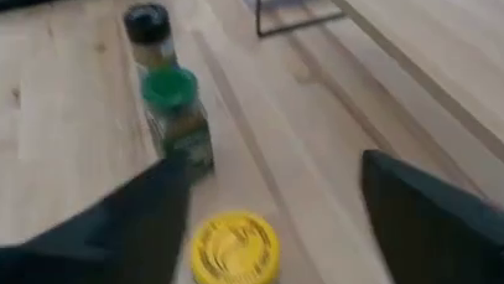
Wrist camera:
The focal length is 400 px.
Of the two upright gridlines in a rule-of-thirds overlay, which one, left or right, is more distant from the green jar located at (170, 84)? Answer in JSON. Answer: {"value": "right"}
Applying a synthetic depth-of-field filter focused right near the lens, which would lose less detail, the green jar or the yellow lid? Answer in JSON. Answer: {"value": "the yellow lid"}
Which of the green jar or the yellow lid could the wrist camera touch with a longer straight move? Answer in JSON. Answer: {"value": "the green jar"}
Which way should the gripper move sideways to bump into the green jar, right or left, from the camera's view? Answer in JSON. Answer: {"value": "left"}
